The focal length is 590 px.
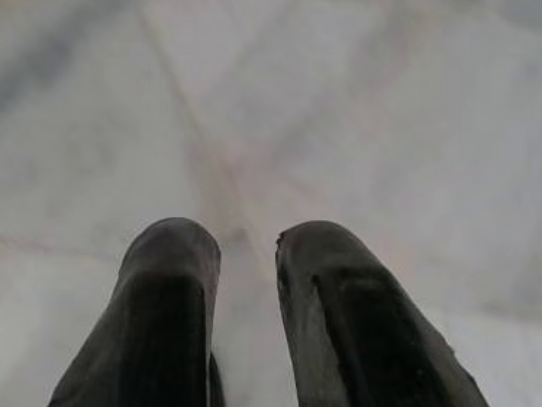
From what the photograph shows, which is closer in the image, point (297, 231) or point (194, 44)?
point (297, 231)

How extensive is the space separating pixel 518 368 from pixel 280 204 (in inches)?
12.44

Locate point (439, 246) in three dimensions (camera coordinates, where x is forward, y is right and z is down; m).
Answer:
(0.665, 0.185, 0.049)

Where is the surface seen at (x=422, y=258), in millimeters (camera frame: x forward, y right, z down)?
(663, 166, 62)

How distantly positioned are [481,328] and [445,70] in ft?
0.95

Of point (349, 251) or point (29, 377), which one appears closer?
point (349, 251)

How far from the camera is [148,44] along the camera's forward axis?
66.6cm

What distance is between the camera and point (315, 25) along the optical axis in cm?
68.0

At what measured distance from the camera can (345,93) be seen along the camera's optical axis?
67.5 cm

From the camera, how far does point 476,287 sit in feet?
2.17

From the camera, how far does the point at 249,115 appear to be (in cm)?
66.7

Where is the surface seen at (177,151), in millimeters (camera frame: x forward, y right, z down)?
(659, -107, -58)

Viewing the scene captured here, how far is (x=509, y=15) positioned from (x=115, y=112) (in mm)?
467

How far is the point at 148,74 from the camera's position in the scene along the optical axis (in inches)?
26.13

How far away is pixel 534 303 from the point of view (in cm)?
66.3

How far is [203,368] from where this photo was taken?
0.207ft

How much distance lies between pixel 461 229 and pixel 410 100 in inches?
6.10

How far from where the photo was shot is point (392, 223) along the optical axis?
66.5cm

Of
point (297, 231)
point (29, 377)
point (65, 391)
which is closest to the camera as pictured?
point (65, 391)

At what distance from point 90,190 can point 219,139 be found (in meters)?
0.16

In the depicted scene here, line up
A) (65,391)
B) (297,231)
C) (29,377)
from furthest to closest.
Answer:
(29,377) > (297,231) > (65,391)

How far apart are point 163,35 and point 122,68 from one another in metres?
0.06
